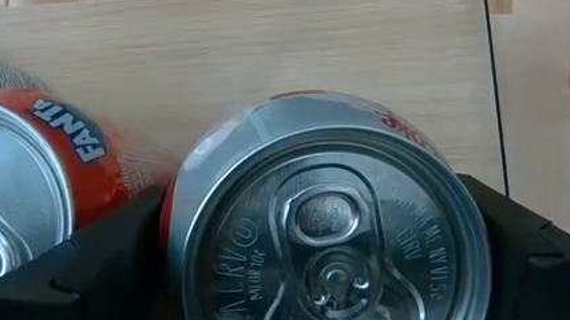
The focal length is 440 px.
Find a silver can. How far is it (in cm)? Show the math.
Location: (325, 226)
Edge pixels: (166, 229), (485, 229)
Apparent size = 485 - 166 = 319 px
Real size ≈ 5.6 cm
Distance from the camera = focal length · real size / apparent size = 440 · 5.6 / 319 = 7.7 cm
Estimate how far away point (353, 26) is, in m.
0.21
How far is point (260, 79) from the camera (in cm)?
21.3
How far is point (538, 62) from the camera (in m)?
0.25
